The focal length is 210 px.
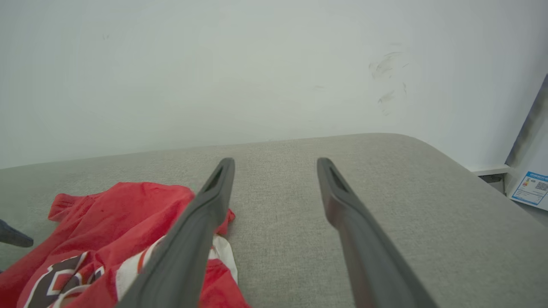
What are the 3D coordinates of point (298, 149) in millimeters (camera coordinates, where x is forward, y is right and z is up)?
(419, 50, 7)

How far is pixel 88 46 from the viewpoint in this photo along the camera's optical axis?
53.1cm

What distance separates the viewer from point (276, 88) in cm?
59.5

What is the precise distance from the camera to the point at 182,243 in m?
0.066

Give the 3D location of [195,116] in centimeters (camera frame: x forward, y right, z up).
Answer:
(62.6, -23.3, 11.0)

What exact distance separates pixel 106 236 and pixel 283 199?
0.205 m

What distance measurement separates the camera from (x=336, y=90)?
60.2cm

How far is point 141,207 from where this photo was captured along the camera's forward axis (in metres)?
0.253

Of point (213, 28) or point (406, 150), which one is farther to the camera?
point (213, 28)

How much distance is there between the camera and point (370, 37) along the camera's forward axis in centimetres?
54.0

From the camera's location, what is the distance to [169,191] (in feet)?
0.868

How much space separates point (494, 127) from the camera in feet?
2.176

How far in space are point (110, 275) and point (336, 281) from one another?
0.182 metres

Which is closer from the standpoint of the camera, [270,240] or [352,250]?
[352,250]

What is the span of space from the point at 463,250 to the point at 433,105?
0.565 meters

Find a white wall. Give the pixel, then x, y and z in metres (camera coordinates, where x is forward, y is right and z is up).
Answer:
[257,64], at (0.563, -0.044, 0.239)

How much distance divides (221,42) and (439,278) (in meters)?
0.605

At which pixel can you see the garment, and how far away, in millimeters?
(106, 222), 235 millimeters

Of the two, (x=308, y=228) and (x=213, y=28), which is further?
(x=213, y=28)
